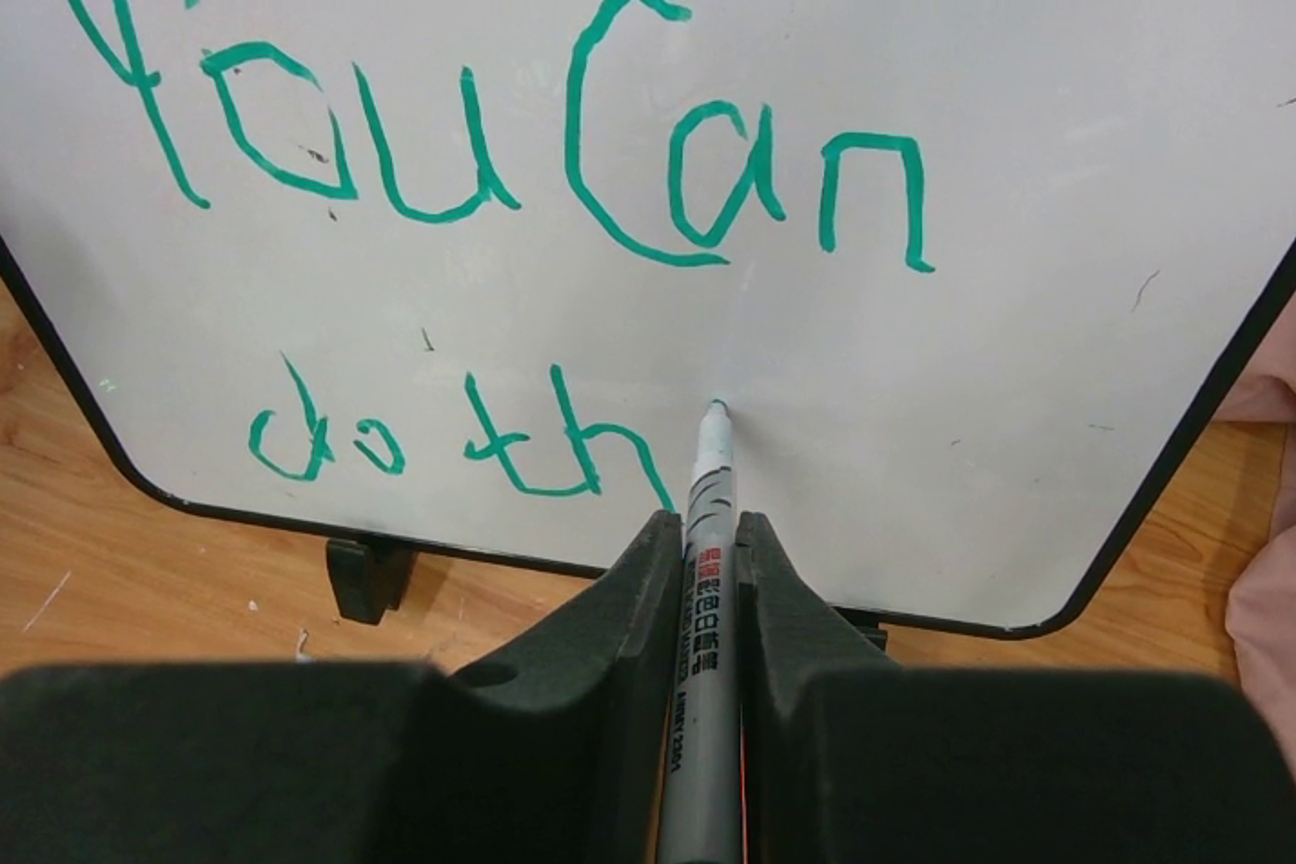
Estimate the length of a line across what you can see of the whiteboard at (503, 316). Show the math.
Physical size ≈ 30.2 cm
Edge pixels: (31, 316), (1271, 316)
Apparent size = 1271 − 31 = 1240 px
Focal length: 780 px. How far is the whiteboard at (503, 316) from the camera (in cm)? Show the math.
Distance = focal length × physical size ÷ apparent size = 780 × 30.2 ÷ 1240 = 19.0 cm
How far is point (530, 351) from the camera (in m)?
0.192
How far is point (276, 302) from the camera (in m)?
0.194
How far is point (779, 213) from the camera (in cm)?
16.1
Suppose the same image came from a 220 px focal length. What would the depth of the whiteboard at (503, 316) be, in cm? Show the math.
Distance = focal length × physical size ÷ apparent size = 220 × 30.2 ÷ 1240 = 5.4 cm
